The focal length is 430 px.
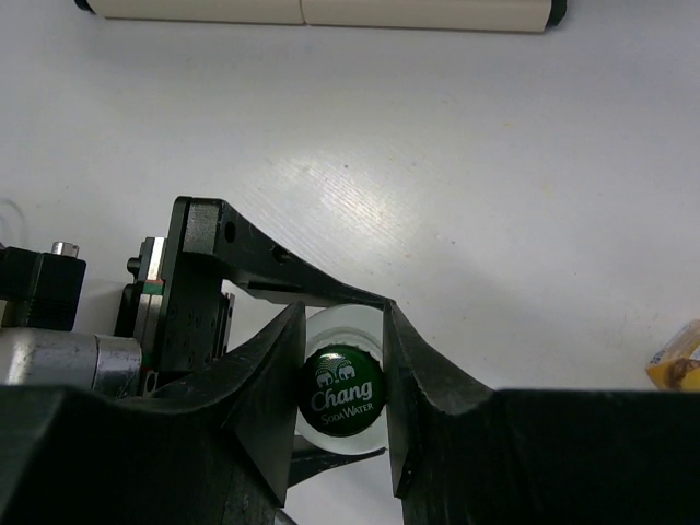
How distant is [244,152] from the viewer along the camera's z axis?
1.391ft

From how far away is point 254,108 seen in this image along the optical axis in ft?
1.404

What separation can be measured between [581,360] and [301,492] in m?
0.359

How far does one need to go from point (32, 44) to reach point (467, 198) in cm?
50.2

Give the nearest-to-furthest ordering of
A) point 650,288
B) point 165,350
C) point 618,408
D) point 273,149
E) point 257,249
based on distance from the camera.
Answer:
point 618,408 < point 165,350 < point 257,249 < point 650,288 < point 273,149

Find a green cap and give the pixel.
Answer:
(340, 392)

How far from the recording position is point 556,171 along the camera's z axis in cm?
38.4

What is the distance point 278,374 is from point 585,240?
0.362 meters

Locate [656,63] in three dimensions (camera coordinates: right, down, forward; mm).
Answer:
(269, -177, 383)

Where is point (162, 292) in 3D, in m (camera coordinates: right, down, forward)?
(-0.066, 0.011, 0.145)

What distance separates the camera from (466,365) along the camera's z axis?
375 millimetres

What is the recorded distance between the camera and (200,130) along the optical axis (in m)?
0.433

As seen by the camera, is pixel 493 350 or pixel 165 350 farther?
pixel 493 350

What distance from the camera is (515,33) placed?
40.3 centimetres

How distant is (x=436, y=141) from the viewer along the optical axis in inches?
15.77

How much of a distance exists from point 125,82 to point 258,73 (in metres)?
0.147

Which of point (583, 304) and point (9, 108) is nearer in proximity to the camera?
point (583, 304)

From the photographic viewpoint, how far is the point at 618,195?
0.374 meters
